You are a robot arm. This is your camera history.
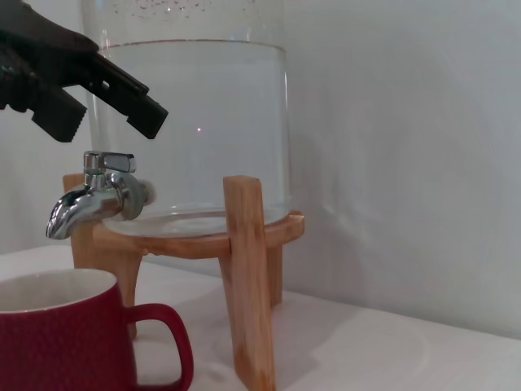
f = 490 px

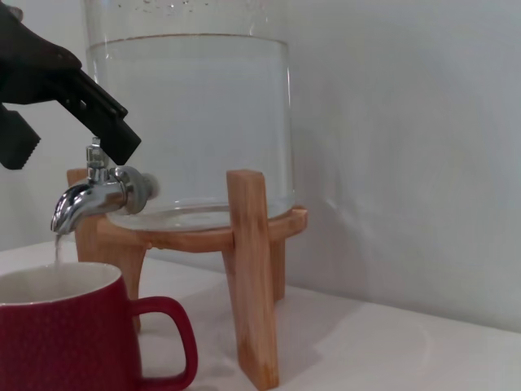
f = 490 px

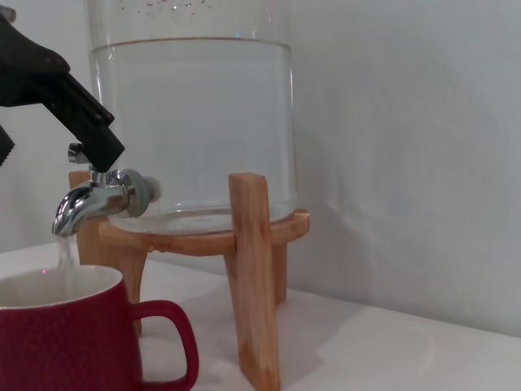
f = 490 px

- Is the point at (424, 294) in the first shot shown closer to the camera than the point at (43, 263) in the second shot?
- Yes.
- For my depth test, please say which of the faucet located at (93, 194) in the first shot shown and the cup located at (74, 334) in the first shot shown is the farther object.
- The faucet.
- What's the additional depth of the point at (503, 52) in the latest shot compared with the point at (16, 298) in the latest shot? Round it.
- Roughly 8 centimetres.
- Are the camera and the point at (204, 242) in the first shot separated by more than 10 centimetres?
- Yes.
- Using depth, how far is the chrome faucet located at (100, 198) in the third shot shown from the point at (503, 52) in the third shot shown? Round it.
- Roughly 31 centimetres.
